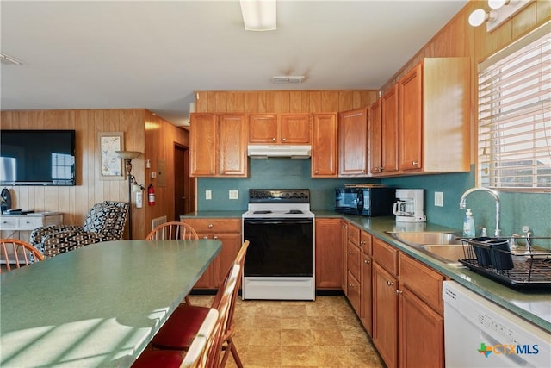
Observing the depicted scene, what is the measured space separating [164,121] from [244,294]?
393 centimetres

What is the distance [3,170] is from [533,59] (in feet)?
21.3

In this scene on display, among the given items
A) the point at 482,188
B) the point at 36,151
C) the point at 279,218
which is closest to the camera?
the point at 482,188

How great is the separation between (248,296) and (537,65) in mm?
2897

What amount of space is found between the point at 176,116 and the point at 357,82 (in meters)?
3.46

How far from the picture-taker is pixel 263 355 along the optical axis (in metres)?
2.02

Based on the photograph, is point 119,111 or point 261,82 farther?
point 119,111

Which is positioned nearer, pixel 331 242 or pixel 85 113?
pixel 331 242

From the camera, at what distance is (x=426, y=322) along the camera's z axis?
1.30m

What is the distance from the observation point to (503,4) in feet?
4.59

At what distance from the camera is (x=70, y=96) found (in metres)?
3.83

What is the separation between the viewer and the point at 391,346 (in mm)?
1676

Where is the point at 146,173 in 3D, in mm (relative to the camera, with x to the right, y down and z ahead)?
(-2181, -175, 4586)

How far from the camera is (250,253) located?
2926 mm

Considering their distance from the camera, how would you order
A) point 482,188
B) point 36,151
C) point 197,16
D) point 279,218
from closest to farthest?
1. point 482,188
2. point 197,16
3. point 279,218
4. point 36,151

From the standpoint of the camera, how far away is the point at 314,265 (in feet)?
9.75

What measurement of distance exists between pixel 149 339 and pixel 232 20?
81.8 inches

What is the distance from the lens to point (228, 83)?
3213mm

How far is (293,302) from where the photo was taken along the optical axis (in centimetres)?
291

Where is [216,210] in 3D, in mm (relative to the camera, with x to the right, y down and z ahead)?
(-777, 352, 3564)

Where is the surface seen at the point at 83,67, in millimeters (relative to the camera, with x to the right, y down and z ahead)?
(-2018, -1219, 2838)

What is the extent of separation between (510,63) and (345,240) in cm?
191

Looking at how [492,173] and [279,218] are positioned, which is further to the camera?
[279,218]
